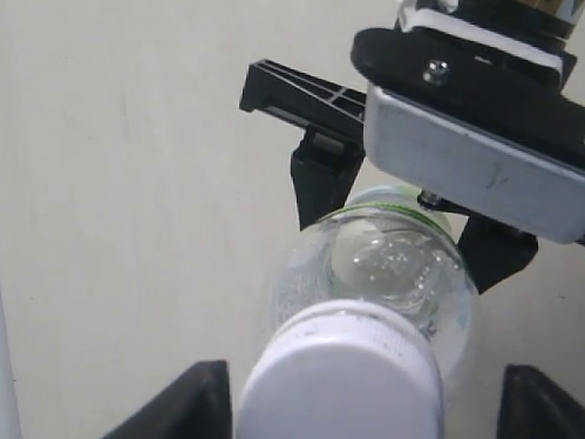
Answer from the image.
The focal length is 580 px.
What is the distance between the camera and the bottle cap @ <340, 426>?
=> about 10 cm
